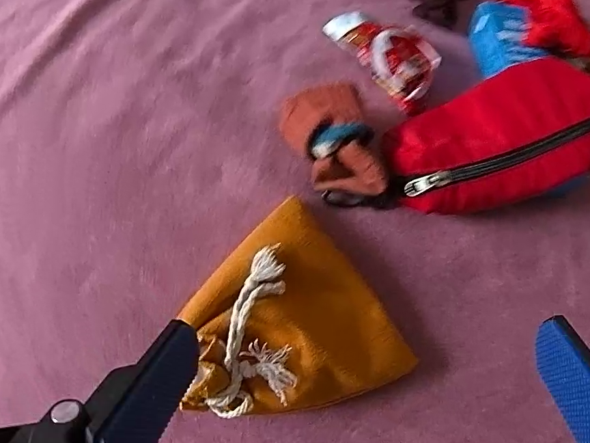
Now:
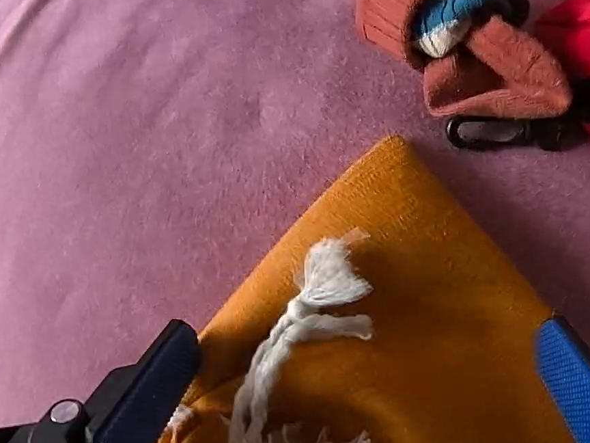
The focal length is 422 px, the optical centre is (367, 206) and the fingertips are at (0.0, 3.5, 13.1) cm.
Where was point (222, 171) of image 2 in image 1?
[199, 206]
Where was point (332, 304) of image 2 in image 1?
[266, 274]
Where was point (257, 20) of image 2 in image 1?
[221, 113]
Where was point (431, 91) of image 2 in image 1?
[316, 174]
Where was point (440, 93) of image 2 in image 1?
[320, 176]
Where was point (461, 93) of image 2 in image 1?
[331, 177]
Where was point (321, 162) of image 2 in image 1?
[256, 206]
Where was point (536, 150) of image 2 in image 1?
[370, 209]
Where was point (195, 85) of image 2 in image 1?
[181, 152]
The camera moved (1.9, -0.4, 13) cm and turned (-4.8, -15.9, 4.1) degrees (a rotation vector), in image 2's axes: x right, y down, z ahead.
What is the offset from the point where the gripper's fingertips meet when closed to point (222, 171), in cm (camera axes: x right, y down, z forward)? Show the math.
Match in image 1: (199, 206)
Lens distortion: too large to triangulate
Estimated depth: about 15.0 cm
Right of the camera: about -5.4 cm
Down from the camera: about -1.3 cm
From the fingertips = (right, down, depth) - fingertips = (-5.4, -1.3, 15.0) - (0.0, 3.5, 13.1) = (-5.4, -4.8, 1.9) cm
Between the fingers? no
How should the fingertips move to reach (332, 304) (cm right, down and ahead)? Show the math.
Match in image 1: (266, 274)
Lens distortion: too large to triangulate
Estimated depth: about 10.4 cm
Right of the camera = (x - centre x) * depth / focal length = (332 - 367) * 10.4 / 422 = -0.9 cm
Down from the camera = (y - centre y) * depth / focal length = (304 - 206) * 10.4 / 422 = 2.4 cm
From the fingertips = (right, down, depth) - fingertips = (-0.9, 2.4, 10.4) - (0.0, 3.5, 13.1) = (-0.9, -1.1, -2.7) cm
Between the fingers? maybe
